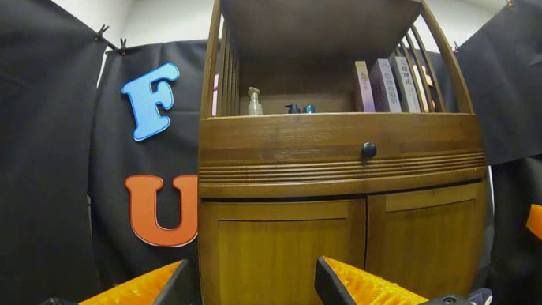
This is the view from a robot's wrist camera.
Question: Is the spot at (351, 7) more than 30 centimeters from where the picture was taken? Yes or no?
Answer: yes

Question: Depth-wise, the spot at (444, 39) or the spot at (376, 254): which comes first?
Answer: spot at (376, 254)

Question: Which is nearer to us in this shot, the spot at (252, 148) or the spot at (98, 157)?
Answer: spot at (252, 148)

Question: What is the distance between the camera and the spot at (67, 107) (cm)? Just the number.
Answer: 64.9

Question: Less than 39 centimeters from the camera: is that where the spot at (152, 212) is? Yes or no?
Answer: no

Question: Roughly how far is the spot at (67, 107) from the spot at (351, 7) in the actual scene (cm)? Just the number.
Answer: 96.7

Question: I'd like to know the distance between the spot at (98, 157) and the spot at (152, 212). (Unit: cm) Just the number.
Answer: 31.2

